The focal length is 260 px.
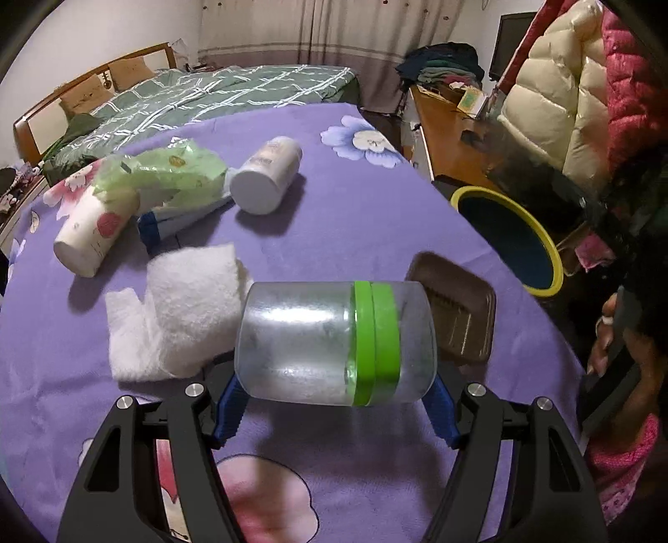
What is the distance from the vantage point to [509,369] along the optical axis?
0.486 feet

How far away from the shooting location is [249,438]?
0.114 metres

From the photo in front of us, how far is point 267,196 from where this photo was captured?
197 mm

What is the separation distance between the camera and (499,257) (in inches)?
8.42

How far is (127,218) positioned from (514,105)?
28.27 inches

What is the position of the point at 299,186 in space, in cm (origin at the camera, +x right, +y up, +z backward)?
(-3.1, 8.7, -24.2)

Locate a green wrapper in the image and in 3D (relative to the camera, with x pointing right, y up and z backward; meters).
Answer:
(167, 176), at (-0.132, 0.080, -0.165)

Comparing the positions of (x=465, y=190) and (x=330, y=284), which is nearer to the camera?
(x=330, y=284)

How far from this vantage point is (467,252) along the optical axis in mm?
213

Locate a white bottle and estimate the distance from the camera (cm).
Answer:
(267, 176), 18.3 cm

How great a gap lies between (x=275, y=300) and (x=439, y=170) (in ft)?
2.388

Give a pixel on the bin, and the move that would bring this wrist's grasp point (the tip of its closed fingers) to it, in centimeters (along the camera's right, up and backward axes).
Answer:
(547,267), offset (36.8, 4.8, -19.2)

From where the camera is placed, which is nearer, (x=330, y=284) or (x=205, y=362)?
(x=330, y=284)

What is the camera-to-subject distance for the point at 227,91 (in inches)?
40.12

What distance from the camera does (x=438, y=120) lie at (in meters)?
0.982

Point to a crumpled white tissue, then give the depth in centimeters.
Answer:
(184, 309), 11.8 centimeters

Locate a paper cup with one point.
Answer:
[90, 230]

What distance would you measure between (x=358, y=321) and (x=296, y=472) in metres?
0.096

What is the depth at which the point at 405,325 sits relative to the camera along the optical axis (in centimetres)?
8.4

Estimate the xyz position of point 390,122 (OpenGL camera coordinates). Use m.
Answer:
(0.623, 1.609, -2.312)

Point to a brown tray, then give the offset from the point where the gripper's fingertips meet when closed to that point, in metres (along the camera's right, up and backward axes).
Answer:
(459,318), offset (0.095, 0.003, -0.041)

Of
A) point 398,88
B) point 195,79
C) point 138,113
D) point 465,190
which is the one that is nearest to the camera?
point 465,190

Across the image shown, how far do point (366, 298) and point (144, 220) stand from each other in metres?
0.177
